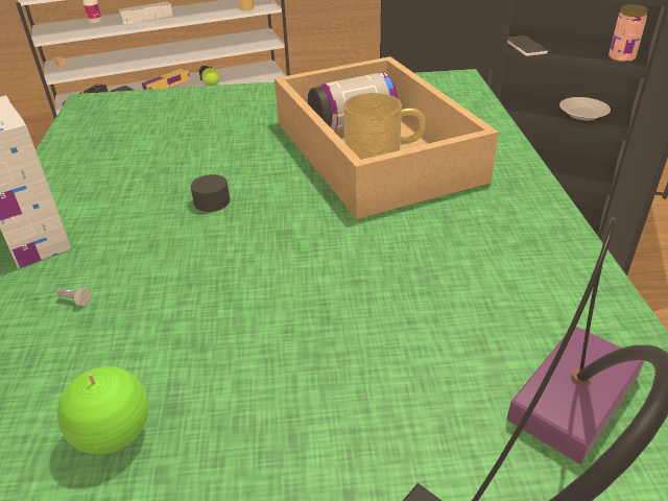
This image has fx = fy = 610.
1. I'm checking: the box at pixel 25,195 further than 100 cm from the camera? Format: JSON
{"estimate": false}
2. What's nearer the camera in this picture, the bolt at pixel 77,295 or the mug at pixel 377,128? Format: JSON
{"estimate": "bolt"}
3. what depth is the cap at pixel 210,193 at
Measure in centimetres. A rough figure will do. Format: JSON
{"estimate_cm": 77}
